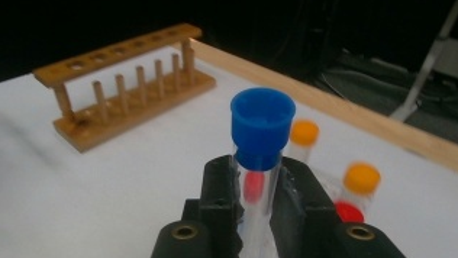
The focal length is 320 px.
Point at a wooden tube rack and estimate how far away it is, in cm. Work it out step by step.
Position in the image: (89, 126)
Edge pixels: (114, 43), (140, 121)
Apparent size = sqrt((140 - 114)^2 + (121 - 43)^2) = 82 px
Real size: about 10.7 cm
Depth = focal length * real size / apparent size = 320 * 10.7 / 82 = 41.8 cm
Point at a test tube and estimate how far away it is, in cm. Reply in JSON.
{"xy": [263, 105], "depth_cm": 6.7}
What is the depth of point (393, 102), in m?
1.732
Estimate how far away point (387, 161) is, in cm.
39.4
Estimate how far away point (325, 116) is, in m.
0.463
